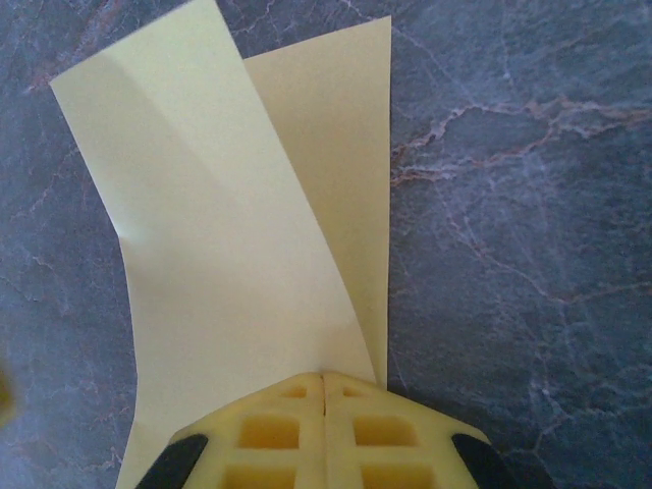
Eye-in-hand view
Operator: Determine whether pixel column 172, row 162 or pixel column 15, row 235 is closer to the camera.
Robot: Pixel column 172, row 162.
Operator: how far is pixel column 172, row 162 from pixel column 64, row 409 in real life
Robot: 11.3 centimeters.
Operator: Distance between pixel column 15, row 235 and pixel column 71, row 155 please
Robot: 5.9 centimeters.
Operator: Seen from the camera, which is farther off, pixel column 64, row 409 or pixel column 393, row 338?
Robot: Pixel column 64, row 409.
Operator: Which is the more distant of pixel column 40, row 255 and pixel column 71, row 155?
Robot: Pixel column 40, row 255.
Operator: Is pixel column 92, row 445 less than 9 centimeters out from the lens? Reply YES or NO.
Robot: NO.
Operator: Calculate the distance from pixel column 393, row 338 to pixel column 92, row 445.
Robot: 12.6 centimeters.
